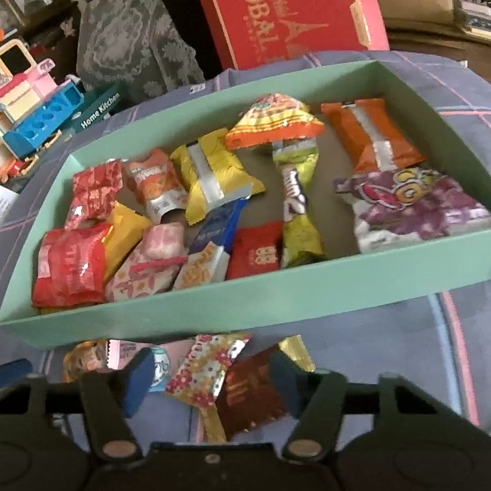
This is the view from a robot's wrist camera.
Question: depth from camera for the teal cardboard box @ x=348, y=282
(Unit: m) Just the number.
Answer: 0.151

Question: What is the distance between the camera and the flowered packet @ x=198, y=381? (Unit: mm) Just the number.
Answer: 174

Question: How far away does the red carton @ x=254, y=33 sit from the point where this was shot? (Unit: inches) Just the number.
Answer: 17.9

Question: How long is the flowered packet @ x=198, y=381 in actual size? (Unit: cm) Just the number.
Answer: 4.6

